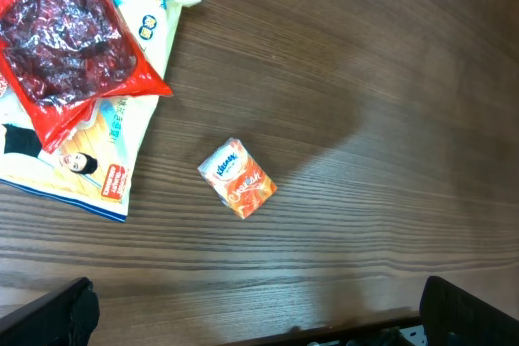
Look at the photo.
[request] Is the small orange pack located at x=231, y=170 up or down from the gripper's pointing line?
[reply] down
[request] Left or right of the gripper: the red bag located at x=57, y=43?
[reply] left
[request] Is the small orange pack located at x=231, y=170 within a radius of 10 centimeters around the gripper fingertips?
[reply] no
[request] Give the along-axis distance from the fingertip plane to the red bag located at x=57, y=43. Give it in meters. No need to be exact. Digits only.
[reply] 0.17
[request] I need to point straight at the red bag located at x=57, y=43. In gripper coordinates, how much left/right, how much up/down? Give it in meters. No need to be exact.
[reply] left by 0.14 / up by 0.06
